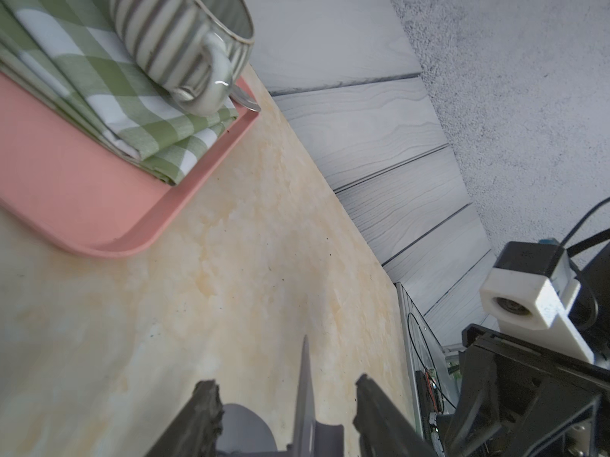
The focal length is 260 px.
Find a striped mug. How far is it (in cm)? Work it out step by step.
Pixel: (187, 40)
Endpoints: (133, 57), (248, 57)
Apparent span = 248 - 133 = 115 px
Actual span: about 8.0 cm
Depth = focal length * actual span / apparent span = 260 * 8.0 / 115 = 18.1 cm
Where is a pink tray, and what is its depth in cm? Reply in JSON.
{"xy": [81, 195], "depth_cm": 13.9}
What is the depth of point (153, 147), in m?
0.170
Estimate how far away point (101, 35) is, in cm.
17.4
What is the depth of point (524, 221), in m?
0.507
